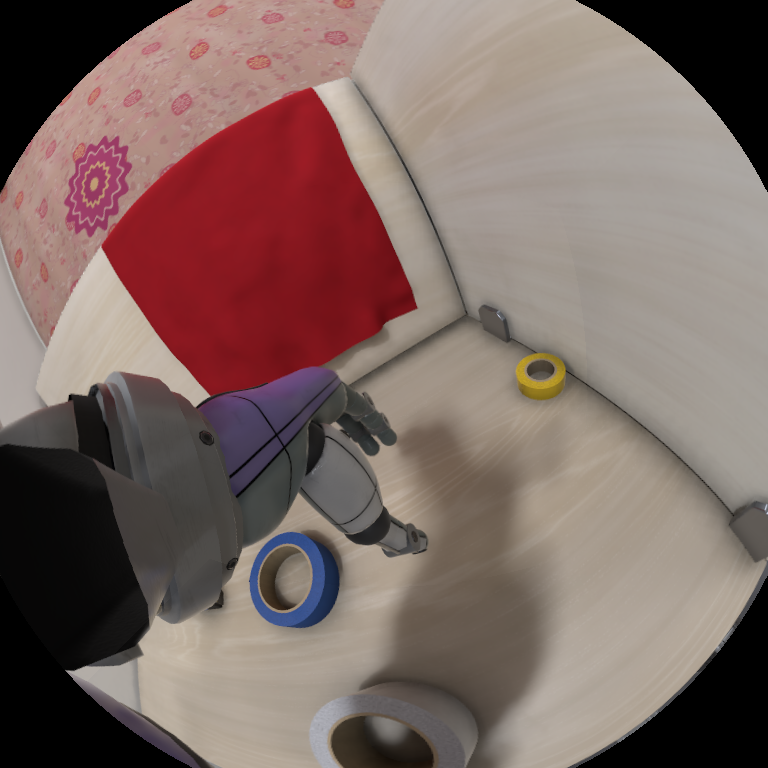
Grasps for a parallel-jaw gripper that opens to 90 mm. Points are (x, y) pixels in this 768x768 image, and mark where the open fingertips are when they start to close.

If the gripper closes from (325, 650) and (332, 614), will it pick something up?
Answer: No

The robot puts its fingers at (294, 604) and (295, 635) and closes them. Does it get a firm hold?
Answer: Yes

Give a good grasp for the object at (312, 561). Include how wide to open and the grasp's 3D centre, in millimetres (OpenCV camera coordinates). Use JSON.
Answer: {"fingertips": [[282, 633], [290, 601]], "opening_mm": 41, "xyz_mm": [-103, 246, 179]}

